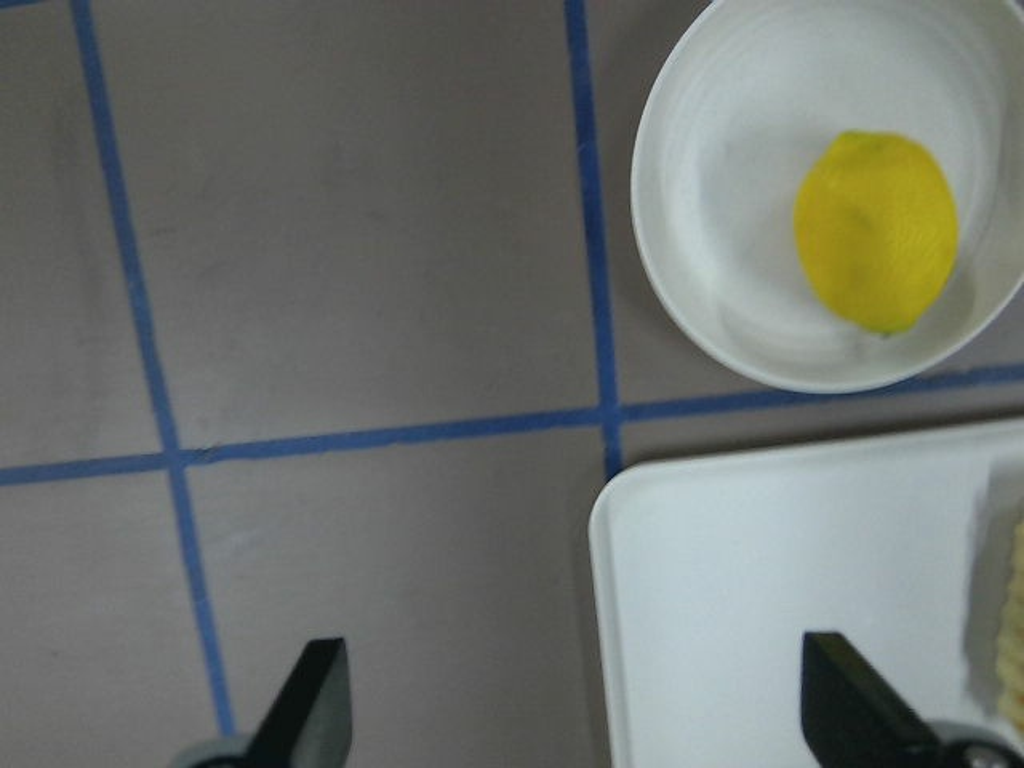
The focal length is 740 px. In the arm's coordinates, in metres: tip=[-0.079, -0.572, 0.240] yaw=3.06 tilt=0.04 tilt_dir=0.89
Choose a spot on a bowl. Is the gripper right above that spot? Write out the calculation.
Bowl: pixel (765, 79)
Going straight down, the gripper lands at: (550, 426)
Error right in the image ~ 0.106 m
Error up in the image ~ 0.169 m
Image right, in the arm's axes = (cos(yaw), sin(yaw)) = (cos(3.06), sin(3.06)) = (-0.997, 0.082)
Image up, in the arm's axes = (-sin(yaw), cos(yaw)) = (-0.082, -0.997)
Move = error right * image right + error up * image up = 0.106 * (-0.997, 0.082) + 0.169 * (-0.082, -0.997) = (-0.120, -0.160) m
Target = tip + move = (-0.079, -0.572) + (-0.120, -0.160) = (-0.199, -0.732) m
Length of the move = sqrt((-0.120)**2 + (-0.160)**2) = 0.200 m
Lined up (within 0.02 m)? 0.200 >= 0.02, so no
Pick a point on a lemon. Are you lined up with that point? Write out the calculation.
Lemon: pixel (876, 208)
Going straight down, the gripper lands at: (550, 426)
Error right in the image ~ 0.136 m
Error up in the image ~ 0.103 m
Image right, in the arm's axes = (cos(yaw), sin(yaw)) = (cos(3.06), sin(3.06)) = (-0.997, 0.082)
Image up, in the arm's axes = (-sin(yaw), cos(yaw)) = (-0.082, -0.997)
Move = error right * image right + error up * image up = 0.136 * (-0.997, 0.082) + 0.103 * (-0.082, -0.997) = (-0.144, -0.092) m
Target = tip + move = (-0.079, -0.572) + (-0.144, -0.092) = (-0.223, -0.664) m
Length of the move = sqrt((-0.144)**2 + (-0.092)**2) = 0.171 m
Lined up (within 0.02 m)? 0.171 >= 0.02, so no
